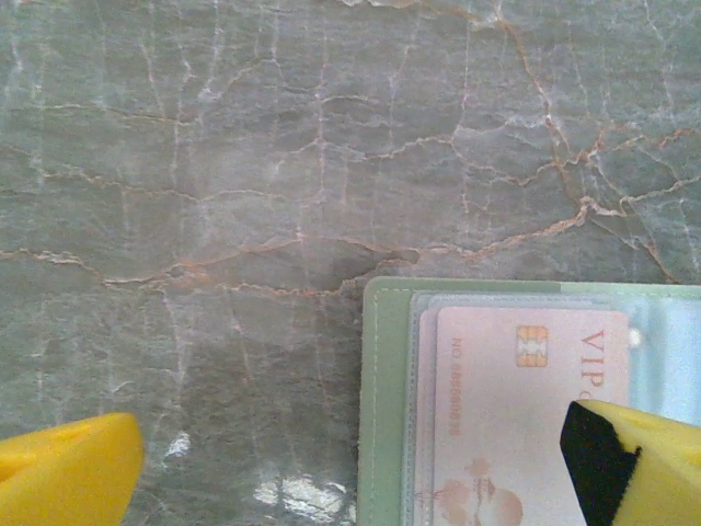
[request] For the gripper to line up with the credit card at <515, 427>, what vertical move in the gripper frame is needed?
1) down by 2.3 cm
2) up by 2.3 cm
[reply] 1)
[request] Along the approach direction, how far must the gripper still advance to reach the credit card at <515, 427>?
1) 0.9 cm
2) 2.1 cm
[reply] 2)
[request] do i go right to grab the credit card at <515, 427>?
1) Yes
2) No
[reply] 1)
